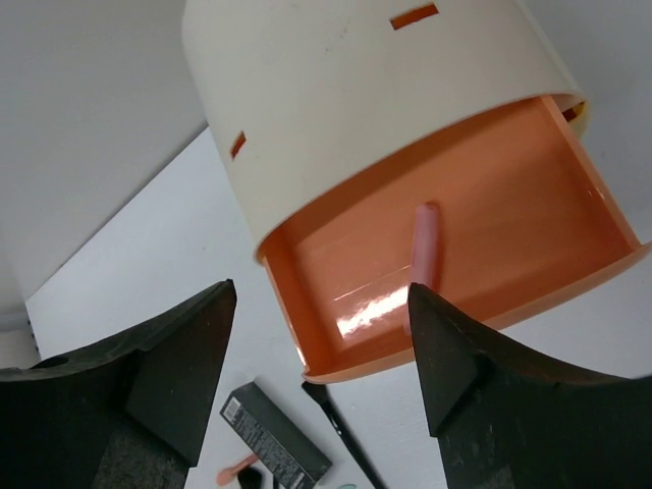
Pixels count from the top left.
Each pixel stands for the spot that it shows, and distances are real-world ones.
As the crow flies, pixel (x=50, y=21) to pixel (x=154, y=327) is 37.3 cm.
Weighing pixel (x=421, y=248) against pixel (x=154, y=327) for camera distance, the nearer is pixel (x=154, y=327).
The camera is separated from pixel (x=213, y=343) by 12.7 cm.
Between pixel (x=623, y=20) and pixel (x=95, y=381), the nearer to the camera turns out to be pixel (x=95, y=381).
